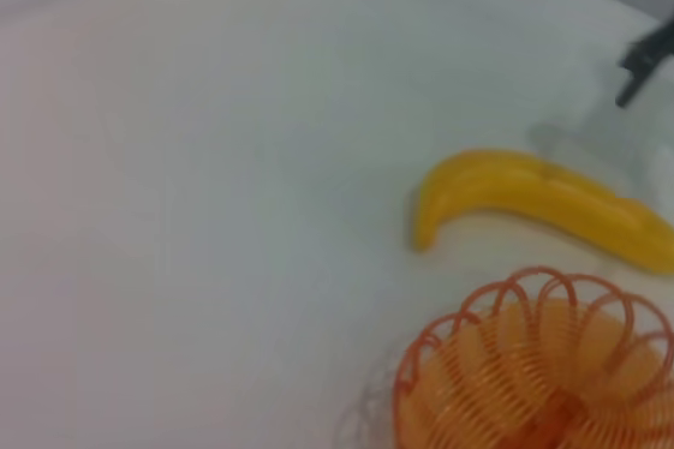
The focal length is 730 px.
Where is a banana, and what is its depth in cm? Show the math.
Pixel: (511, 181)
Opposite edges: (419, 196), (664, 219)
Size in the image = √((664 - 419)² + (219 - 196)²) = 246 px
Actual size ≈ 16.2 cm
Distance from the camera = focal length × actual size / size in the image = 730 × 16.2 / 246 = 48.1 cm
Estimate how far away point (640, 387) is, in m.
0.372
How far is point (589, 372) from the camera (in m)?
0.381
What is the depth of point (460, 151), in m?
0.532
